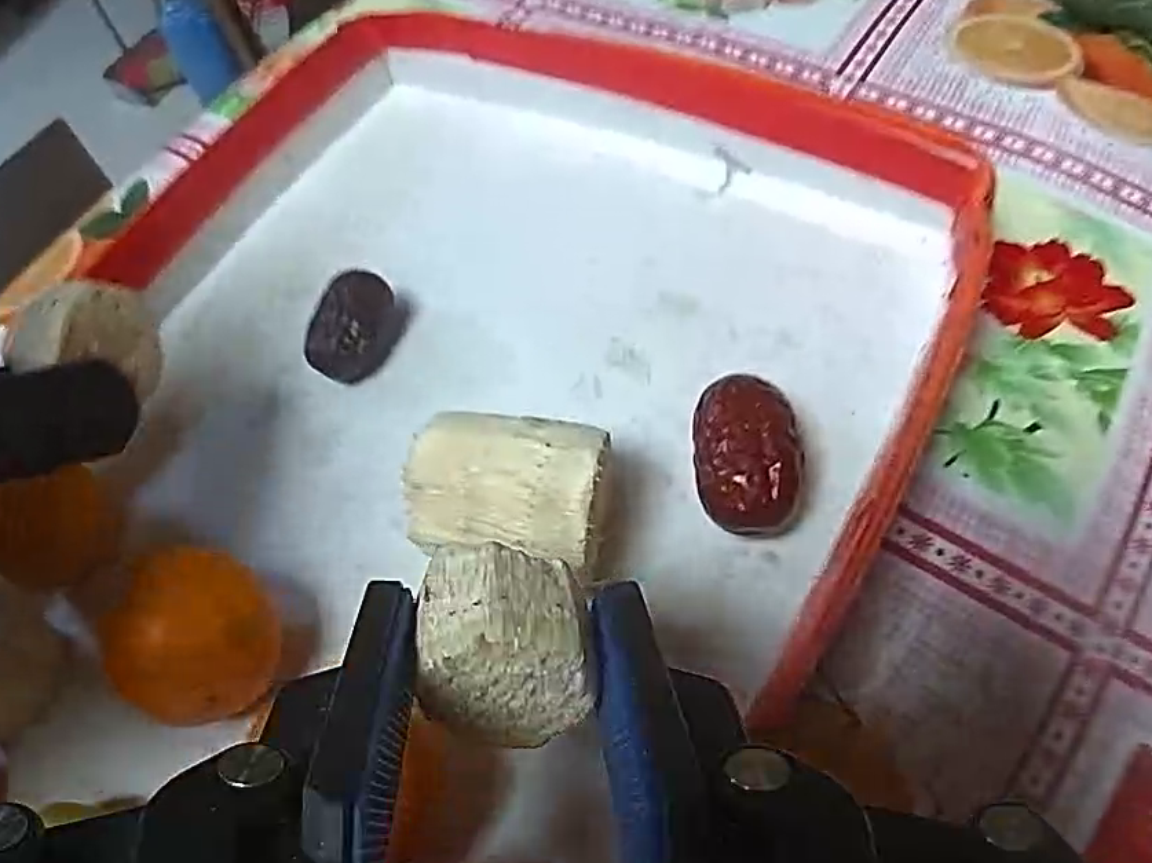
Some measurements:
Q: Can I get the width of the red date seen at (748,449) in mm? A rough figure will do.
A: I'd put it at 21 millimeters.
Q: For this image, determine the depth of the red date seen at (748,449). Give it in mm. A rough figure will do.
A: The camera is 149 millimeters from the red date seen at (748,449).
